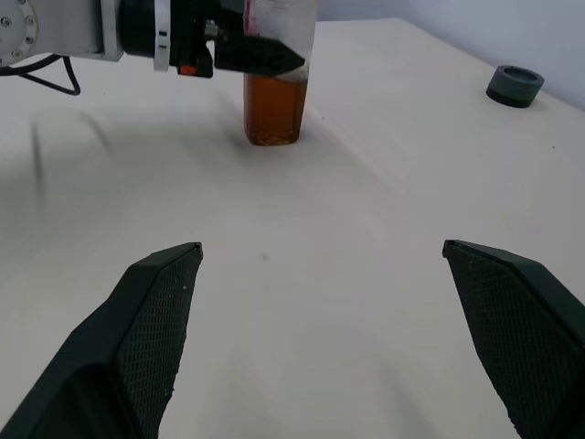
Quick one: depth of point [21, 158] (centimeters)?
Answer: 31.3 cm.
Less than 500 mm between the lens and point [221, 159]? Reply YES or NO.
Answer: YES.
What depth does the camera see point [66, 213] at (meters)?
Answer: 0.272 m.
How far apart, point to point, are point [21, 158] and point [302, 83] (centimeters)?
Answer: 26.0 cm.
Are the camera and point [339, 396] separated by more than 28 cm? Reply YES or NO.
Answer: NO.
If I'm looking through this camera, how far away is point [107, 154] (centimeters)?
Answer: 33.0 cm.
